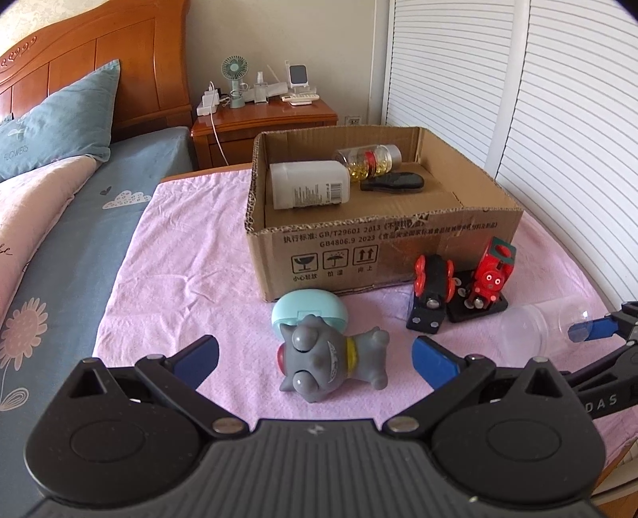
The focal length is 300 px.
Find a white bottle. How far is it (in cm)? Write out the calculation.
Position in the image: (319, 182)
Edges: (272, 186), (350, 179)
Size in pixels = sqrt((350 - 272)**2 + (186 - 179)**2) = 78 px
Actual size ~ 8.2 cm
Distance = focal length * actual size / size in pixels = 300 * 8.2 / 78 = 31.5 cm
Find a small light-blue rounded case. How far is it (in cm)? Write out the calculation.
Position in the image: (293, 306)
Edges: (271, 316), (346, 309)
Size in pixels = sqrt((346 - 271)**2 + (316 - 309)**2) = 75 px
Actual size ~ 5.8 cm
Distance = focal length * actual size / size in pixels = 300 * 5.8 / 75 = 23.2 cm
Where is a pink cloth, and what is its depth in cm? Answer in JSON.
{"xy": [184, 283], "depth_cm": 27.4}
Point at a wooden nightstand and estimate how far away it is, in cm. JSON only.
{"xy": [238, 126], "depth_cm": 82.6}
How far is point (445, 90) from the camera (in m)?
0.766
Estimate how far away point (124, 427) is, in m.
0.048
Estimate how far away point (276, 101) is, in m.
0.994
